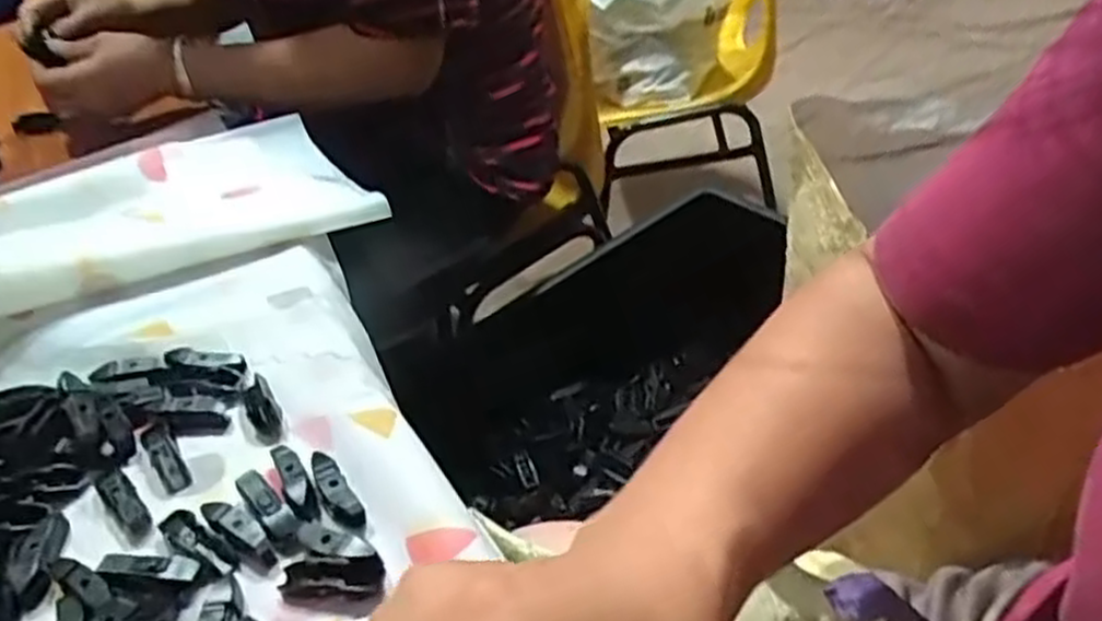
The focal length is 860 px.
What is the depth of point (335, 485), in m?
0.46
